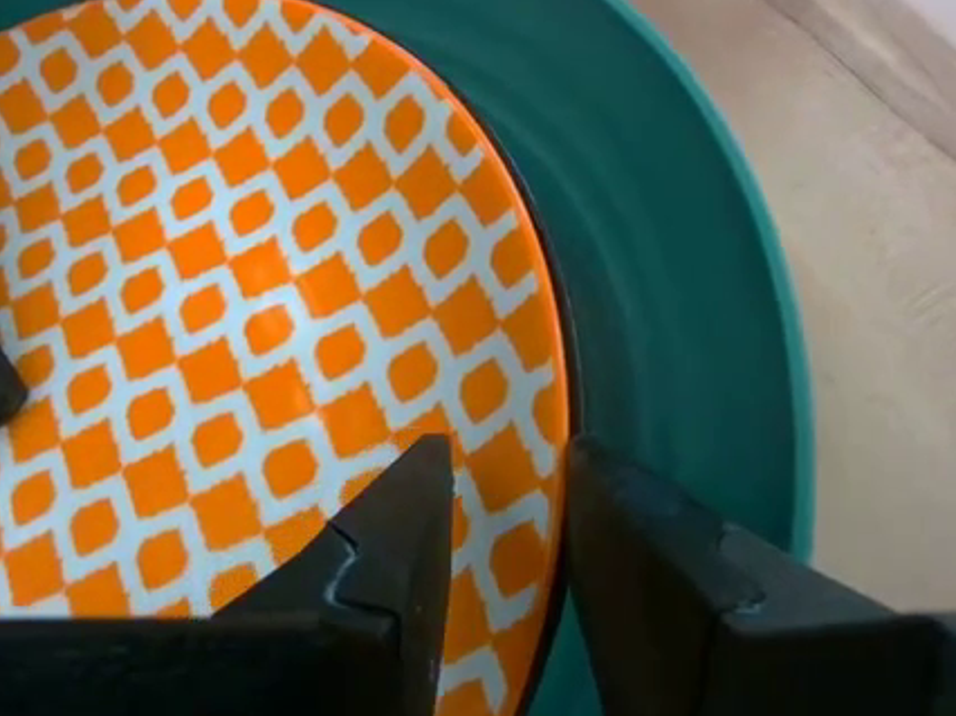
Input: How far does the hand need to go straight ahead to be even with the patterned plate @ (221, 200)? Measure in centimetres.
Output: 5.6 centimetres in the pointing direction.
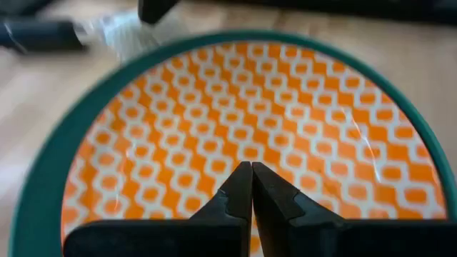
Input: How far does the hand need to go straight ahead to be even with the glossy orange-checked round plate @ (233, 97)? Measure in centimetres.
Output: 8.7 centimetres in the pointing direction.
